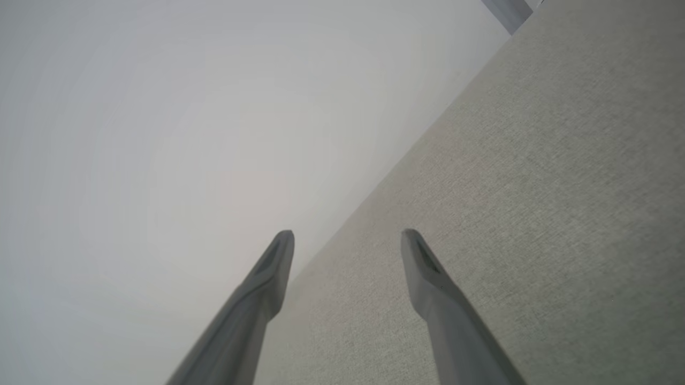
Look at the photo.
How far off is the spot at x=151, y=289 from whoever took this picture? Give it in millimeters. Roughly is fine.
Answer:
666
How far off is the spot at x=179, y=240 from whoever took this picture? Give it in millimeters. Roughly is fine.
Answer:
619
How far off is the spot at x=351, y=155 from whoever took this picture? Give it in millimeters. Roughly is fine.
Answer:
591
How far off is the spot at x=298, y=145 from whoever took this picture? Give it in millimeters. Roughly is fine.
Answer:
572
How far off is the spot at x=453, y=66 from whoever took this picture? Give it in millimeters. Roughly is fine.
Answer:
508
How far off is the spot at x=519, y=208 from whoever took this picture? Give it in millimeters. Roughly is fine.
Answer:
191
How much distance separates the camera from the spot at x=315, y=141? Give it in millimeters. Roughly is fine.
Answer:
572
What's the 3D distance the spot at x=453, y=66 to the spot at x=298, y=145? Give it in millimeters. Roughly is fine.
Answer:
347
